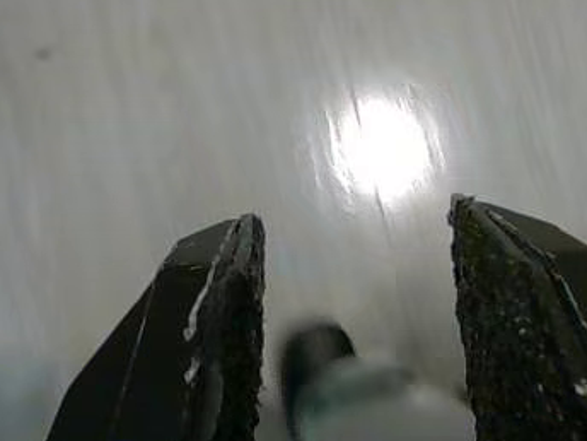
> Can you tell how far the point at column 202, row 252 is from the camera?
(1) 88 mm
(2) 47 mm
1
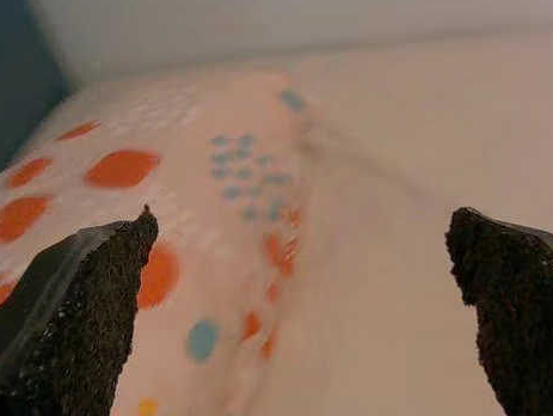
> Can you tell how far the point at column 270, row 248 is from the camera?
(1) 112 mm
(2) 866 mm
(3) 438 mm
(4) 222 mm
3
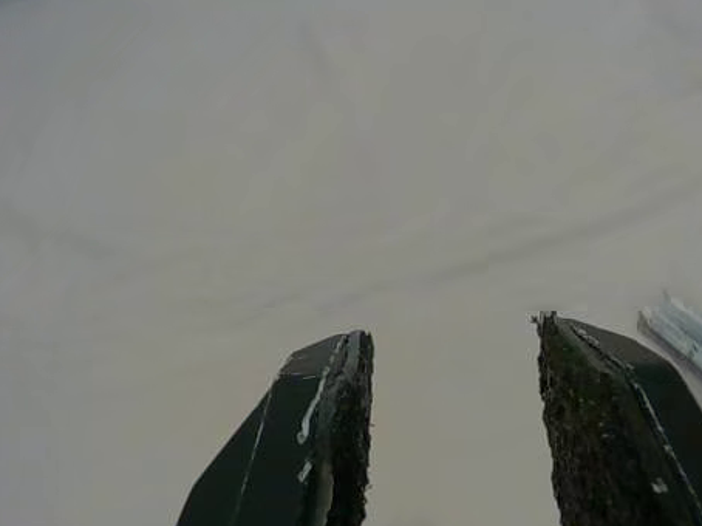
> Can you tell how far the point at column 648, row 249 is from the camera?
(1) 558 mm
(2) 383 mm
2
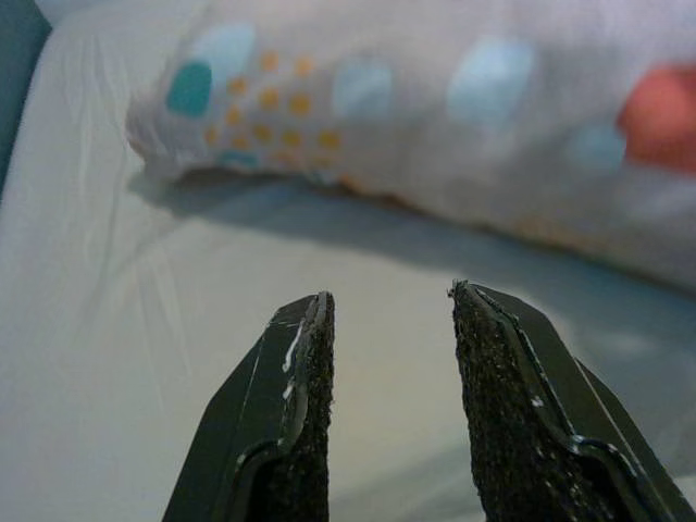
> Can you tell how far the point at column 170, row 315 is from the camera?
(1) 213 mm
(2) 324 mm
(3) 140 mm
2
